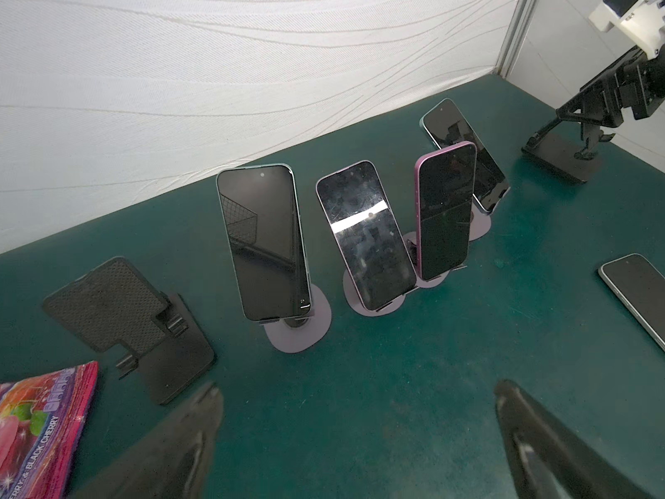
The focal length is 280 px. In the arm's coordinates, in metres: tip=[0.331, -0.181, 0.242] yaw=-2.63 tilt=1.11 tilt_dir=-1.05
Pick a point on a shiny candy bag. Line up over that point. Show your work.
Shiny candy bag: at (28, 431)
Where the gripper would land: (357, 444)
Gap right in the image ≈ -0.316 m
Gap up in the image ≈ 0.010 m
Image right, in the arm's axes = (cos(yaw), sin(yaw)) = (cos(-2.63), sin(-2.63)) = (-0.872, -0.490)
Image up, in the arm's axes = (-sin(yaw), cos(yaw)) = (0.490, -0.872)
Move = gap right × image right + gap up × image up = -0.316 × (-0.872, -0.490) + 0.010 × (0.490, -0.872) = (0.280, 0.146) m
Goal = tip + move = (0.331, -0.181) + (0.280, 0.146) = (0.611, -0.035) m
Length of the move = √(0.280² + 0.146²) = 0.316 m
Already lined up (within 0.02 m)? 0.316 ≥ 0.02, so no
